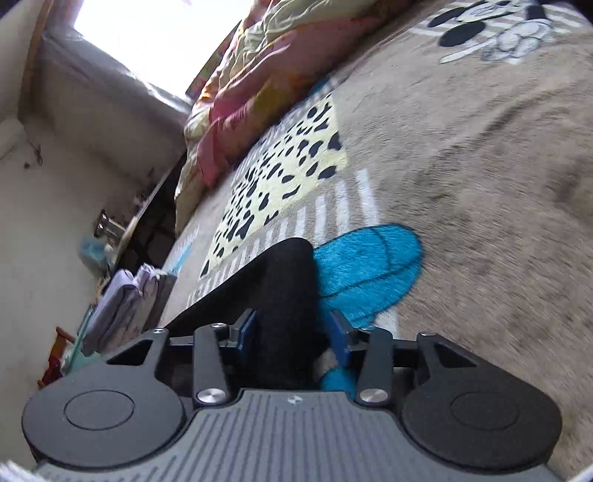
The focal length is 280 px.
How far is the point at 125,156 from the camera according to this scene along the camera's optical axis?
1840mm

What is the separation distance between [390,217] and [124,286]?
0.529 metres

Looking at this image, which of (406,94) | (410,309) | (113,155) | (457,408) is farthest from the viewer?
(113,155)

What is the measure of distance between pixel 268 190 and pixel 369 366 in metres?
0.322

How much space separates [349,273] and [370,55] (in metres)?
0.412

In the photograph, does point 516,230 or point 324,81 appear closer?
point 516,230

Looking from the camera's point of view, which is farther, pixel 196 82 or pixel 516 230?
pixel 196 82

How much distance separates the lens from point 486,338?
84 mm

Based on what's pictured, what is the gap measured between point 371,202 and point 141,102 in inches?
72.70

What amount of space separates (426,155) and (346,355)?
0.473 ft

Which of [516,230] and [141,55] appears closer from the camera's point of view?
[516,230]

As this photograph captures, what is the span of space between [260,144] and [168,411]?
0.635 metres

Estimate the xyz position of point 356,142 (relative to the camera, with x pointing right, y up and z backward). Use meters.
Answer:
(0.061, 0.105, -0.249)

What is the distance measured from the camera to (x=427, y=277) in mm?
122

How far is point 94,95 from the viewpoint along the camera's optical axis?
138.3 centimetres

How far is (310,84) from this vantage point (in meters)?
0.547

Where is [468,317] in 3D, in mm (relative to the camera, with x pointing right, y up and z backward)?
(72, -28, -95)

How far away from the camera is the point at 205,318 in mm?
210

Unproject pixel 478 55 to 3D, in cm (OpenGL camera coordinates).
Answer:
(16.5, 17.4, -15.7)

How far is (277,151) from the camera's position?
0.463 m

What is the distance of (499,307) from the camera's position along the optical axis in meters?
0.085

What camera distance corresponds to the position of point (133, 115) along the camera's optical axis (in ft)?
5.159

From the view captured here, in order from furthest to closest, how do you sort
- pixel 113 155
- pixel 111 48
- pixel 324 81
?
pixel 113 155 > pixel 111 48 > pixel 324 81
